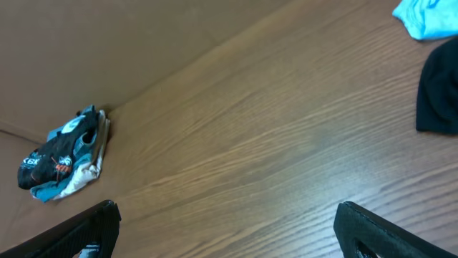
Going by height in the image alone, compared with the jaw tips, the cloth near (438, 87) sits higher.
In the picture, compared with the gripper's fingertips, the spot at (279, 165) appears higher.
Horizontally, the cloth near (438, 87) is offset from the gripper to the right.
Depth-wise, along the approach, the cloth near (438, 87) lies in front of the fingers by 24.9 cm.
